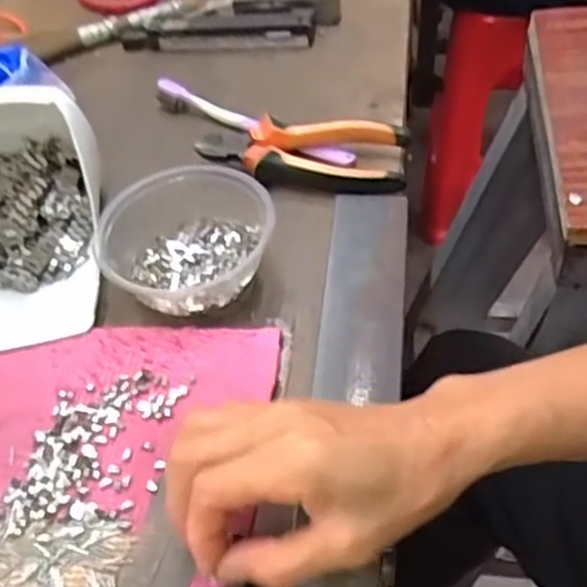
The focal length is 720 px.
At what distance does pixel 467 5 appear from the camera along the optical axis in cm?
116.2

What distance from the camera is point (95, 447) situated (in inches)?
15.10

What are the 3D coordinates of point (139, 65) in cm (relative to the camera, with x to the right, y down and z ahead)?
(-13.6, -20.0, 64.3)

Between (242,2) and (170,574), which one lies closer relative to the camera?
(170,574)

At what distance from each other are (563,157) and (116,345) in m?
0.37

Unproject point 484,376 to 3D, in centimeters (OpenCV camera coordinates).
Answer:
(9.0, 3.9, 33.9)

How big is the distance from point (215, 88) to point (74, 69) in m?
0.14

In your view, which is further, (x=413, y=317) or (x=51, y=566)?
(x=413, y=317)

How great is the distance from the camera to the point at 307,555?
28.9cm

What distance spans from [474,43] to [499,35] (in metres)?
0.05

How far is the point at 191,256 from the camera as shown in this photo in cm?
46.6

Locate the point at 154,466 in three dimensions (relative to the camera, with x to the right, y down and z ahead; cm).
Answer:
(-7.2, 9.0, 37.3)

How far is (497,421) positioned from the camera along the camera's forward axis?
1.016 ft

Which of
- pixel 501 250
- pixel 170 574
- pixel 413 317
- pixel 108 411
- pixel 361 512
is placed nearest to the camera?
pixel 361 512

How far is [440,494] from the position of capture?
0.983ft

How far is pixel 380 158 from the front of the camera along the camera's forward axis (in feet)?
1.74

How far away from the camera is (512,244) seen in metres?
0.86

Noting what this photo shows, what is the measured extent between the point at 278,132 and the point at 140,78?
17.5cm

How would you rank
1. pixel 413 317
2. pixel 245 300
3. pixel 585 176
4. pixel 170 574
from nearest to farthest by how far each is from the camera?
pixel 170 574 < pixel 245 300 < pixel 585 176 < pixel 413 317

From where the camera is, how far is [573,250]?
52.7 centimetres

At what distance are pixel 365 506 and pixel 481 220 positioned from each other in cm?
61.2

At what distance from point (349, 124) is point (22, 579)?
35.2 cm

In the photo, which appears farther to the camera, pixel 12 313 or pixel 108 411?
pixel 12 313
